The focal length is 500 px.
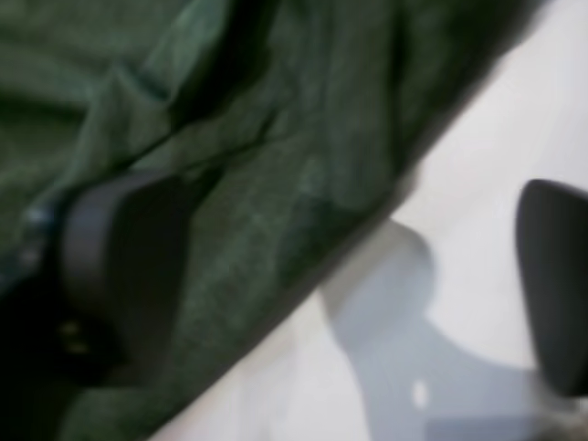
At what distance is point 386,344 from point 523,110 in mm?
74

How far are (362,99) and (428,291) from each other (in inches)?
2.23

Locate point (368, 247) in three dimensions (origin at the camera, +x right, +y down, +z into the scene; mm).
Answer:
(21, 8, 135)

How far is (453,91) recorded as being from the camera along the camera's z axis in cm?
10.9

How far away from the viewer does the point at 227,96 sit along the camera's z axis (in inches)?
5.47

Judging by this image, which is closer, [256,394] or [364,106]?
[364,106]

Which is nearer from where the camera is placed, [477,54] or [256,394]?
[477,54]

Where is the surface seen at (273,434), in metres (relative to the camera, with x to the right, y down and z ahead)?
(-0.007, 0.075, 0.173)

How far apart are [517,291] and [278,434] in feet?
0.323

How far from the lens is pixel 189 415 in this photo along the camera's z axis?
0.654ft

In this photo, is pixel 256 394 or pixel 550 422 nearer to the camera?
pixel 550 422

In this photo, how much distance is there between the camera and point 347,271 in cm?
13.8

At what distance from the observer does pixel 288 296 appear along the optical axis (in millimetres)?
138

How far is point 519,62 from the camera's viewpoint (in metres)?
0.118

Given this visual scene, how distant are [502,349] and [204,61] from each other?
10.8 cm

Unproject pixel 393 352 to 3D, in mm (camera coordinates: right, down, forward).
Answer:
(29, 39, 143)

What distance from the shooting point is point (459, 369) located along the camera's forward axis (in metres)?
0.132

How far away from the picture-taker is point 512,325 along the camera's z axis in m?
0.123

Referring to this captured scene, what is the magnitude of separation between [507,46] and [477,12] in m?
0.012

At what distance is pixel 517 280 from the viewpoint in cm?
12.1

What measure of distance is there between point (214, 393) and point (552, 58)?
0.514 ft
